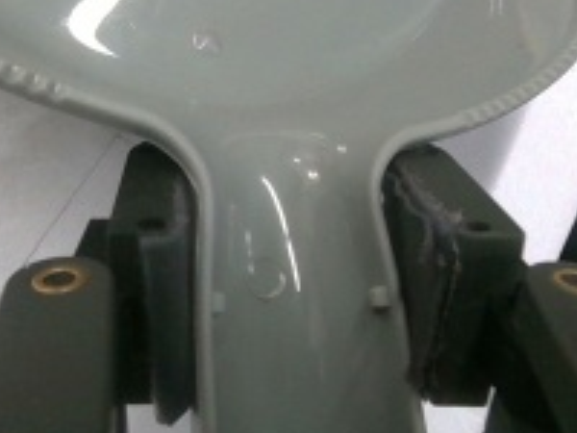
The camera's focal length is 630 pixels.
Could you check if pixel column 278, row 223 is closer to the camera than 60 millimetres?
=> nope
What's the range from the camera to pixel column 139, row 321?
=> 3.1 inches
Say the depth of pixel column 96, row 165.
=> 5.4 inches
